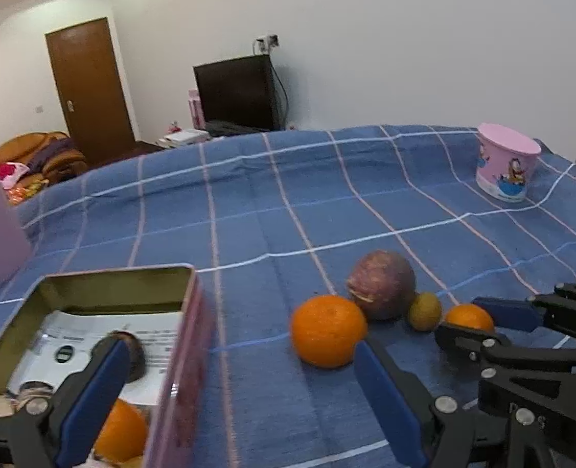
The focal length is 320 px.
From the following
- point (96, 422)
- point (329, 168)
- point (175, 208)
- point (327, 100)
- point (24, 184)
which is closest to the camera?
point (96, 422)

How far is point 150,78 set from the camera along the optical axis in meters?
2.884

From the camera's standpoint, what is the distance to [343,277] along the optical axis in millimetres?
252

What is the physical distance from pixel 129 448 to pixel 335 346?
12.5 cm

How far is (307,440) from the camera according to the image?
0.138m

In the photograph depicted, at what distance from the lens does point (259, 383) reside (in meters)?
0.171

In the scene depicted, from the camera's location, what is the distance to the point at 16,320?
162 mm

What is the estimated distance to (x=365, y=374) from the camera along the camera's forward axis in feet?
0.324

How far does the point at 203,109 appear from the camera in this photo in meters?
2.017

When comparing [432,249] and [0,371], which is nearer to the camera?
[0,371]

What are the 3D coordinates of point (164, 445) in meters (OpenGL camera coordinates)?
(-0.050, -0.091, -0.104)

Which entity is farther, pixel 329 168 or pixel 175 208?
pixel 329 168

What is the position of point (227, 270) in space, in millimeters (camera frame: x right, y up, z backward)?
(-53, -32, -268)

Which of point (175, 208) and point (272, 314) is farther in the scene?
point (175, 208)

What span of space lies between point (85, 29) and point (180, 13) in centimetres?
216.3

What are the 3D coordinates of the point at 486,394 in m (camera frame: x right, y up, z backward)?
(0.086, -0.063, -0.098)

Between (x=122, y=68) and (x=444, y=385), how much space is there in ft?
15.198

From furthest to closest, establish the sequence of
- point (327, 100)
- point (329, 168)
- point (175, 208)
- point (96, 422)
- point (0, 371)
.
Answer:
point (327, 100) → point (329, 168) → point (175, 208) → point (0, 371) → point (96, 422)

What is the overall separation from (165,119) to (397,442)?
350.6 cm

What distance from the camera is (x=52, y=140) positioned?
277.4 cm

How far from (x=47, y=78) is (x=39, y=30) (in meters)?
0.739

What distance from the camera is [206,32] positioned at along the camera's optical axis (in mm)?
1865

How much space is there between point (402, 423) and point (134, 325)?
208 millimetres
